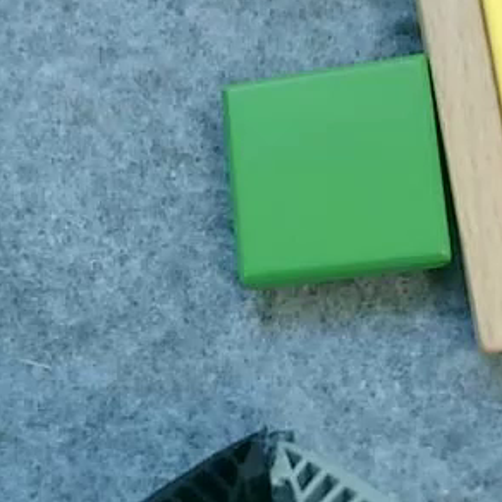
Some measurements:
I'm about to grab the green square. How wide is it (mm)? Tell me briefly.
The green square is approximately 34 mm in width.

